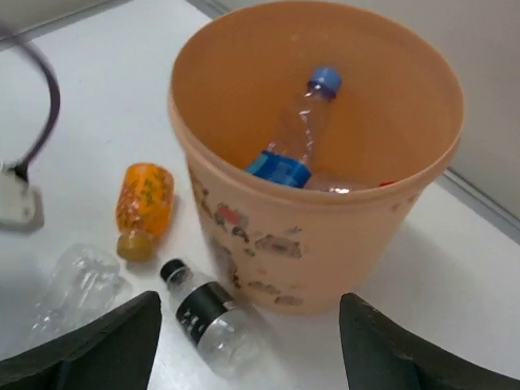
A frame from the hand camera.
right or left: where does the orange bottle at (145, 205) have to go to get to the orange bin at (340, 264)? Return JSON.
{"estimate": "right"}
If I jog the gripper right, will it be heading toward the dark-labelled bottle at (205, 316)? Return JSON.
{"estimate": false}
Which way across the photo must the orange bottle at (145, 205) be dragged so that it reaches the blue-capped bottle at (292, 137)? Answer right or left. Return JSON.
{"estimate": "right"}
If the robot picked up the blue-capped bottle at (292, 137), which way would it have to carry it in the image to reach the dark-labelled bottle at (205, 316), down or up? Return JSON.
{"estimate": "down"}
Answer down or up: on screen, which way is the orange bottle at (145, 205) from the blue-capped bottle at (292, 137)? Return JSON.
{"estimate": "down"}
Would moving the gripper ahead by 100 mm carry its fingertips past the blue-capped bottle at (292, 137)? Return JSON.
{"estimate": false}
